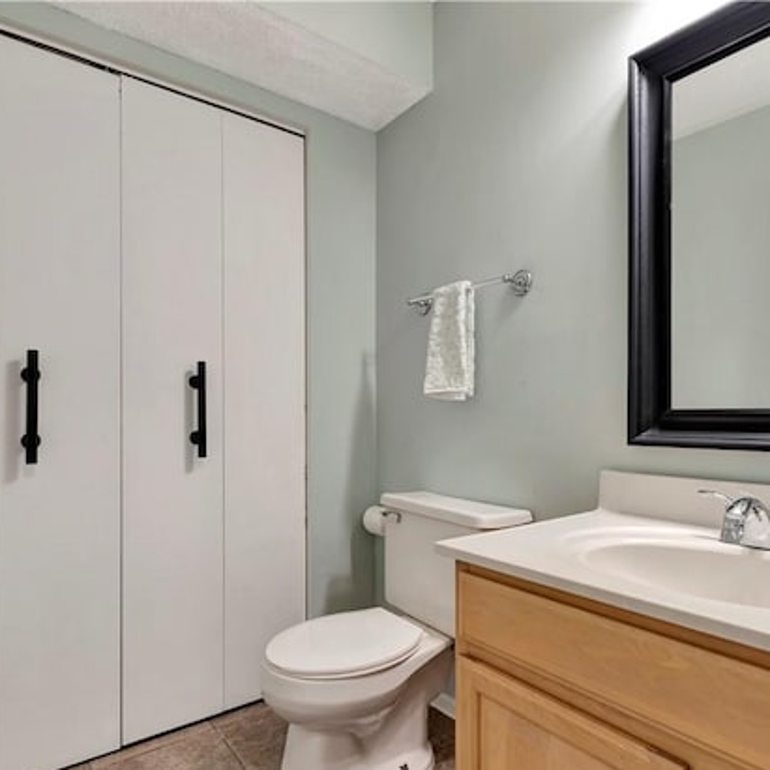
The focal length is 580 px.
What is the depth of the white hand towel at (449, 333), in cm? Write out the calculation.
Opposite edges: (449, 284), (449, 400)
Actual size: about 35.5 cm
Size in the image = 400 - 284 = 116 px
Distance = focal length * actual size / size in the image = 580 * 35.5 / 116 = 177.5 cm
